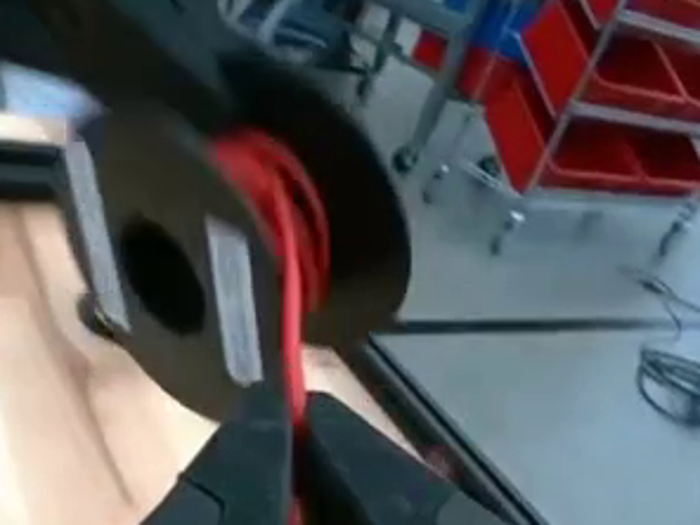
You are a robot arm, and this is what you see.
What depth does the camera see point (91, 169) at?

14.4 cm

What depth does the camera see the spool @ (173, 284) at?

15.0 cm

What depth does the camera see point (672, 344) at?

287.6 cm

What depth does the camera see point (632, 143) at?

339.3 cm

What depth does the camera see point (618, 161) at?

331.0 cm

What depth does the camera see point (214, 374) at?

14.8 cm

